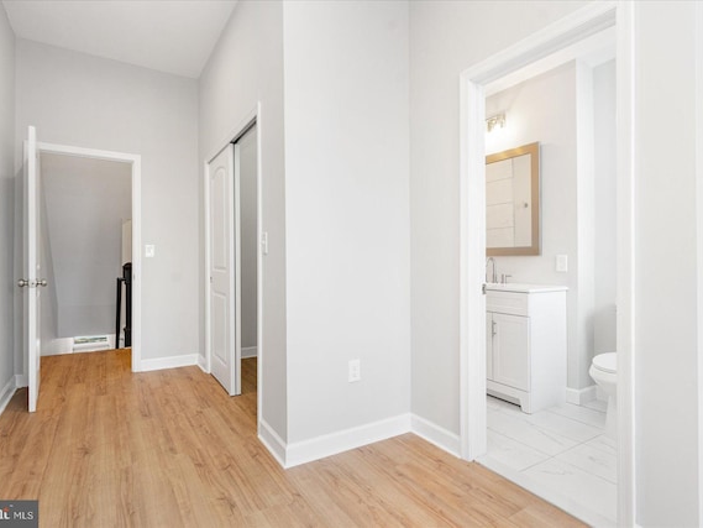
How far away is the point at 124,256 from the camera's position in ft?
19.7

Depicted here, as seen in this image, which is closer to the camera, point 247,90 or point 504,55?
point 504,55

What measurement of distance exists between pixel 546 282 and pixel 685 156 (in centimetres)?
198

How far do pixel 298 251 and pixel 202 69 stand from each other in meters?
2.95

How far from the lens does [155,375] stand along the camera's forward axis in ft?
12.6

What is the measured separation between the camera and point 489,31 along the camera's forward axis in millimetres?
2029

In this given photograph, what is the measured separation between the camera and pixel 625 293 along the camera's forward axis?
1504 millimetres

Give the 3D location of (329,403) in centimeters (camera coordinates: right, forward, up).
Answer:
(-12, 226, -77)

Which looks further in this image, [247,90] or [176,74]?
[176,74]

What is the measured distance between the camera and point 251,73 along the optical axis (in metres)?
2.66

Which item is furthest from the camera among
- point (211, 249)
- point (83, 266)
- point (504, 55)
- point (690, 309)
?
point (83, 266)

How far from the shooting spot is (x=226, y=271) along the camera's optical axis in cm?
334

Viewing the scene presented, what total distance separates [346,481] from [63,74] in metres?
4.18

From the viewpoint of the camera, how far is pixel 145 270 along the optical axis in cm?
400

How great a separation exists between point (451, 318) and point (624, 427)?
0.94 m

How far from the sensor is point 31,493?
1858 mm

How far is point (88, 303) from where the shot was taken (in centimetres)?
595

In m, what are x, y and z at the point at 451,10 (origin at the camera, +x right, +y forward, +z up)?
(0.55, 2.24, 1.39)

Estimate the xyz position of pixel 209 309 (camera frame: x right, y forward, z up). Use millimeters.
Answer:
(-1354, 3884, -436)

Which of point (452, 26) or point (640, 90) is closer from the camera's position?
point (640, 90)

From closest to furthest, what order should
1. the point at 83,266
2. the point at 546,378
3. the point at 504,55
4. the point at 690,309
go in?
the point at 690,309 < the point at 504,55 < the point at 546,378 < the point at 83,266

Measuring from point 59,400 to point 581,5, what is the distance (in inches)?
160

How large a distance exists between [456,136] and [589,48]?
1520 mm
